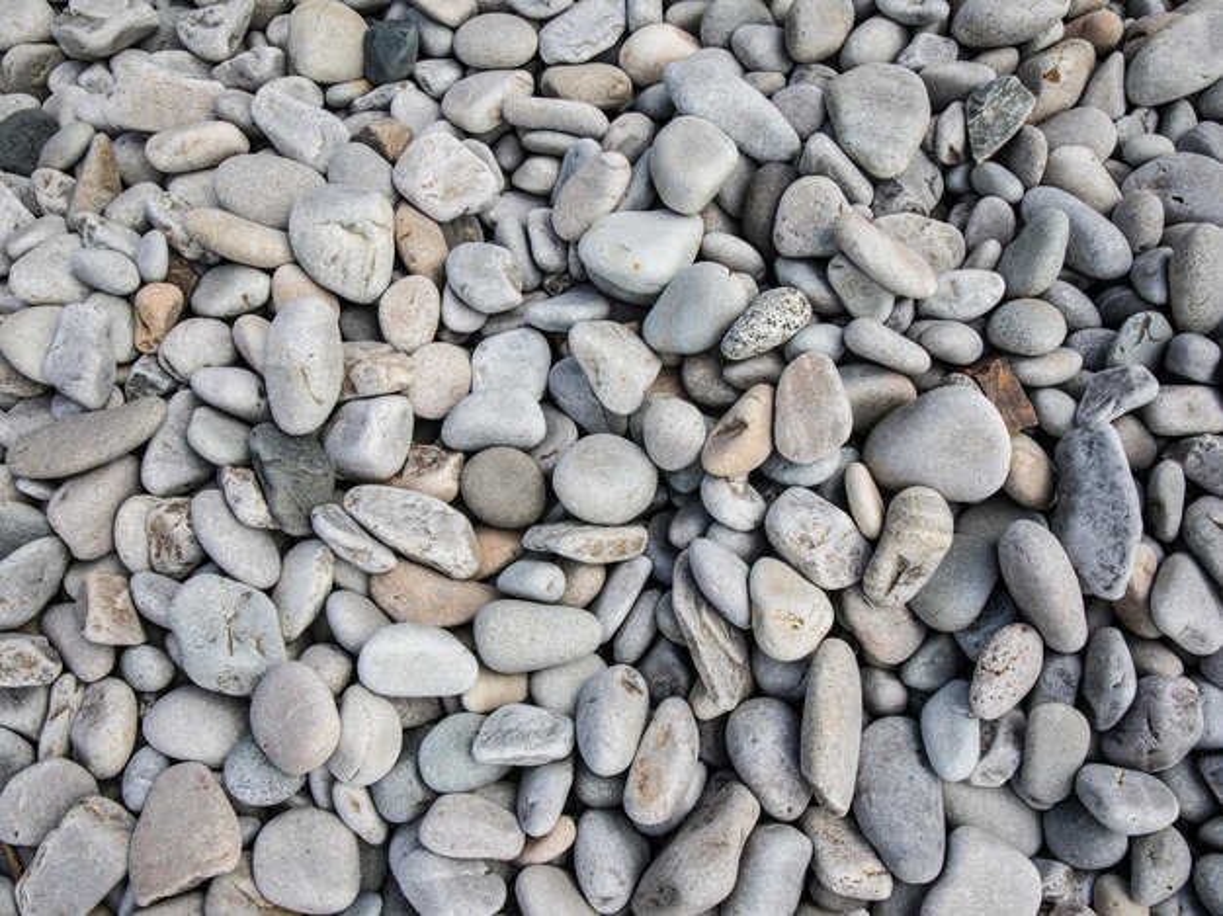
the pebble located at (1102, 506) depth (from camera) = 0.742 m
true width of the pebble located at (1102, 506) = 0.045 m
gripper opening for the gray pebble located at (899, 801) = 0.045 m
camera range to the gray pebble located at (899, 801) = 0.726 m
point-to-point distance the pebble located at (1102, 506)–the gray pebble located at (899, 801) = 0.188 m
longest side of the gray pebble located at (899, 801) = 0.086 m
